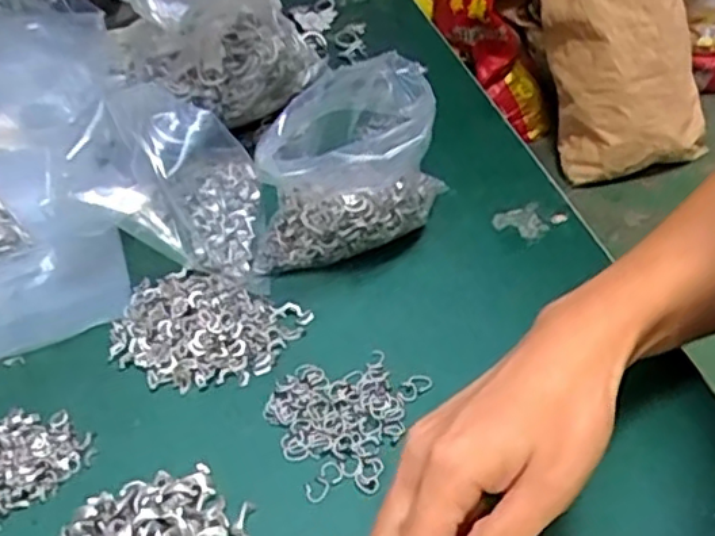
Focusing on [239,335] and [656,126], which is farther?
[656,126]

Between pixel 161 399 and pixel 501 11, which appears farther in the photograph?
pixel 501 11

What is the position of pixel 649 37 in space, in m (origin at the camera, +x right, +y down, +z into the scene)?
(0.601, -0.476, 1.543)

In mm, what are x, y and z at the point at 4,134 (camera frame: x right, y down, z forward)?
(-275, -104, 605)

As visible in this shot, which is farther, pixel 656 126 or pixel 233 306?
pixel 656 126

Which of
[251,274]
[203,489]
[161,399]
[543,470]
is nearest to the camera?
[543,470]

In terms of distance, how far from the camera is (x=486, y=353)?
403 mm

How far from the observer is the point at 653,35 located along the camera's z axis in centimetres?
154.4

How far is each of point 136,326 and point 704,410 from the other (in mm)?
311

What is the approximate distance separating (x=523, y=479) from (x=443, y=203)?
0.267 meters

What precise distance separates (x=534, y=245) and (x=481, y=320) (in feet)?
0.237

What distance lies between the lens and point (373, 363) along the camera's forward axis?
40.7 cm

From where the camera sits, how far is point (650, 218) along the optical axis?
1635mm

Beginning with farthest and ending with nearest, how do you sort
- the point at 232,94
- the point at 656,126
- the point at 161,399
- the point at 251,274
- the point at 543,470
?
the point at 656,126
the point at 232,94
the point at 251,274
the point at 161,399
the point at 543,470

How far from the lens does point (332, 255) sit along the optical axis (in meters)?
0.464

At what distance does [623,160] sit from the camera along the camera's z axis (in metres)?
1.652

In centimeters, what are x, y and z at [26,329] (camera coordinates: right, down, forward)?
(-20.3, 3.8, 47.6)

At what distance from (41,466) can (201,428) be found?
79 millimetres

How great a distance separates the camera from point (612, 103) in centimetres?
161.3

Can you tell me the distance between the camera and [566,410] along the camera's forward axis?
276 mm

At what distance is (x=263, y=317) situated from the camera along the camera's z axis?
1.445ft

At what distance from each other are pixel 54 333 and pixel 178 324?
8.7cm

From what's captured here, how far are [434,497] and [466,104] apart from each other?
0.391 m
